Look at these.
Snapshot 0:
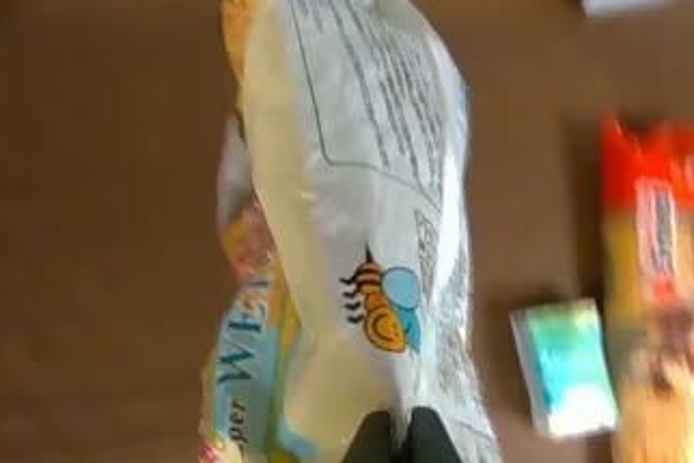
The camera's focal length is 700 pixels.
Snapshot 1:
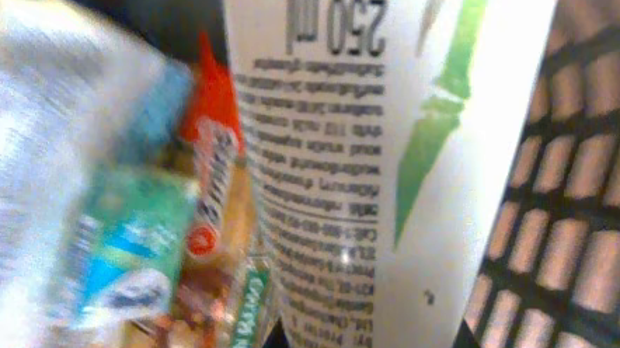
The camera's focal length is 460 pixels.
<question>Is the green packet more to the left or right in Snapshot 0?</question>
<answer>right</answer>
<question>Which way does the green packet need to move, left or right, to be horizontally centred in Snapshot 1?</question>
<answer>right</answer>
